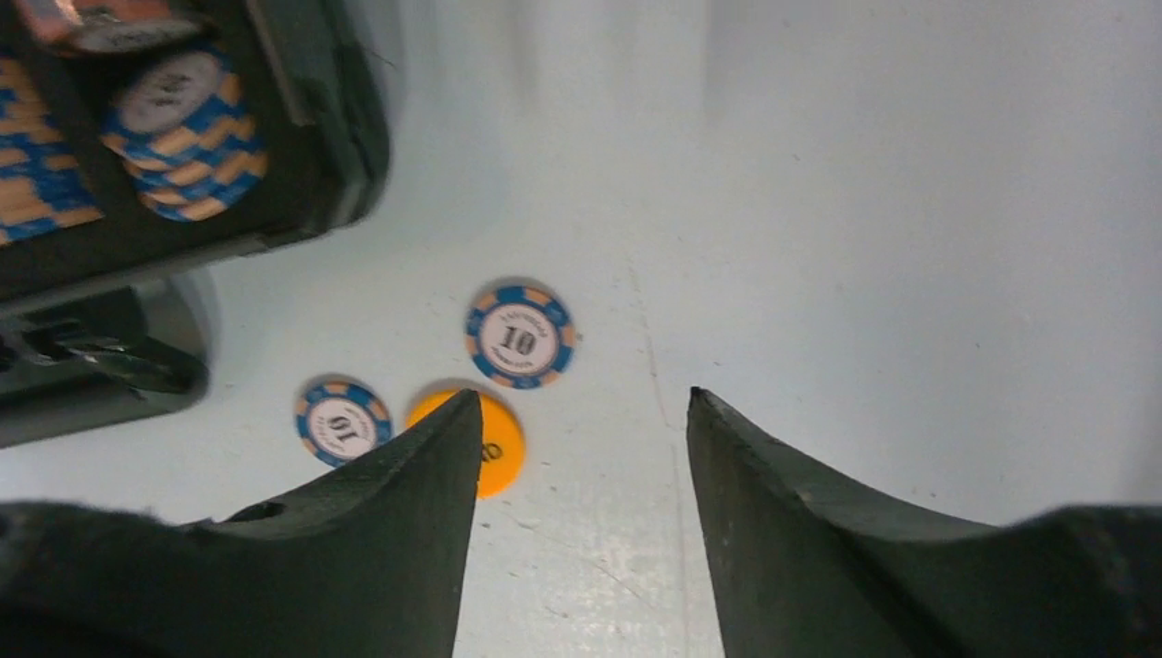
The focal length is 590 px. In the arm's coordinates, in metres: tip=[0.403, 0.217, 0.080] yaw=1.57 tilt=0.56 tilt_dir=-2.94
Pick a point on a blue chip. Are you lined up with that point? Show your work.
Blue chip: at (340, 411)
Where the gripper would land: (607, 318)
Gap right in the picture: about -0.105 m
Gap up in the picture: about -0.042 m
Picture right, in the arm's axes = (cos(yaw), sin(yaw)) = (cos(1.57), sin(1.57)) = (0.001, 1.000)
Picture up, in the arm's axes = (-sin(yaw), cos(yaw)) = (-1.000, 0.001)
Move = gap right * picture right + gap up * picture up = -0.105 * (0.001, 1.000) + (-0.042) * (-1.000, 0.001) = (0.042, -0.105) m
Goal = tip + move = (0.403, 0.217) + (0.042, -0.105) = (0.445, 0.112) m
Length of the move = sqrt(0.042^2 + (-0.105)^2) = 0.113 m
Lined up (within 0.02 m)? 0.113 >= 0.02, so no
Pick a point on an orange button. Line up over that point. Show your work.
Orange button: at (502, 455)
Where the gripper would land: (607, 318)
Gap right in the picture: about -0.040 m
Gap up in the picture: about -0.058 m
Picture right, in the arm's axes = (cos(yaw), sin(yaw)) = (cos(1.57), sin(1.57)) = (0.001, 1.000)
Picture up, in the arm's axes = (-sin(yaw), cos(yaw)) = (-1.000, 0.001)
Move = gap right * picture right + gap up * picture up = -0.040 * (0.001, 1.000) + (-0.058) * (-1.000, 0.001) = (0.058, -0.040) m
Goal = tip + move = (0.403, 0.217) + (0.058, -0.040) = (0.461, 0.177) m
Length of the move = sqrt(0.058^2 + (-0.040)^2) = 0.070 m
Lined up already (within 0.02 m)? 0.070 >= 0.02, so no
